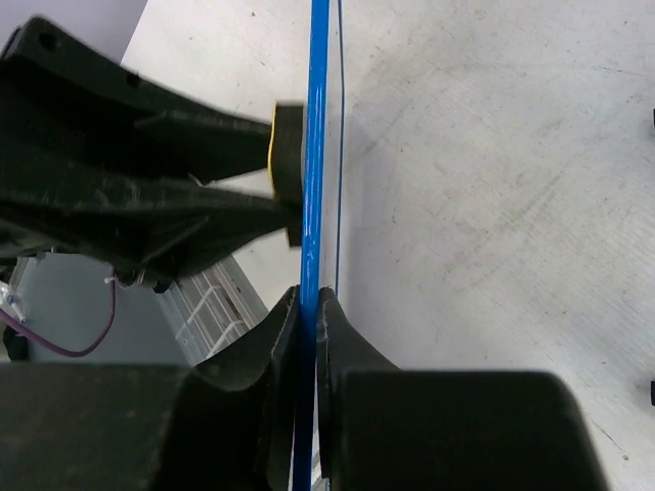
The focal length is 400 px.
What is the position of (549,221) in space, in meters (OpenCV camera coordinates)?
(0.144, -0.020, 0.259)

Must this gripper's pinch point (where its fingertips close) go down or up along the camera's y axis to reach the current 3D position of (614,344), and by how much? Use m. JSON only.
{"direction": "down", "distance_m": 0.038}

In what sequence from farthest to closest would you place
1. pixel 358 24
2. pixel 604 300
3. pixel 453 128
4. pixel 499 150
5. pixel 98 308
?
pixel 98 308
pixel 358 24
pixel 453 128
pixel 499 150
pixel 604 300

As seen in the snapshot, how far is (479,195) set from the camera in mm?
287

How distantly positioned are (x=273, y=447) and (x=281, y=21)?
1.493 feet

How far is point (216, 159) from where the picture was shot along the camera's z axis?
0.207 m

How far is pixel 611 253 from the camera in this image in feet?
0.779

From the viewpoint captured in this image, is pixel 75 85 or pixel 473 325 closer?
pixel 75 85

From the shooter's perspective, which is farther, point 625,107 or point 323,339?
point 625,107

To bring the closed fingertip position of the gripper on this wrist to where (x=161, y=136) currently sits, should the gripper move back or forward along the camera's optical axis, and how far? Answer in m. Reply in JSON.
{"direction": "forward", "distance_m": 0.043}

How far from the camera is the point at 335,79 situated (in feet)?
1.204

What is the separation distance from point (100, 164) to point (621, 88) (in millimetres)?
294

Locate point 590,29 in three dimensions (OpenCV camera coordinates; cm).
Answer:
(16.7, -14.2, 25.2)

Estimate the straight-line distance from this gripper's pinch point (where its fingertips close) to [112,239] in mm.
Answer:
96

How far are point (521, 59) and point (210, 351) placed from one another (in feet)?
1.333

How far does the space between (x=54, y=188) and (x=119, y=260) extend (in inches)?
1.77

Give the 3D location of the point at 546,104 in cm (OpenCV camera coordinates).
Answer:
(14.5, -9.8, 26.4)

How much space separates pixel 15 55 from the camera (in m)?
0.154

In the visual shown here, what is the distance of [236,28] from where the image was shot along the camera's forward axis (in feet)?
1.531

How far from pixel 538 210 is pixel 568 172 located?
2.9cm

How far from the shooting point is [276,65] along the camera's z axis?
0.422 metres

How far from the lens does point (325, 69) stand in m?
0.128

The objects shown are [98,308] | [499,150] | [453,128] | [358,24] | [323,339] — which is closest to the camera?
[323,339]

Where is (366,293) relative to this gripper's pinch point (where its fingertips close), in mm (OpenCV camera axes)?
(39, 18, 187)

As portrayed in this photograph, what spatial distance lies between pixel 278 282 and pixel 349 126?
0.534ft

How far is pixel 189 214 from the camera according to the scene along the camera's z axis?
6.79 inches
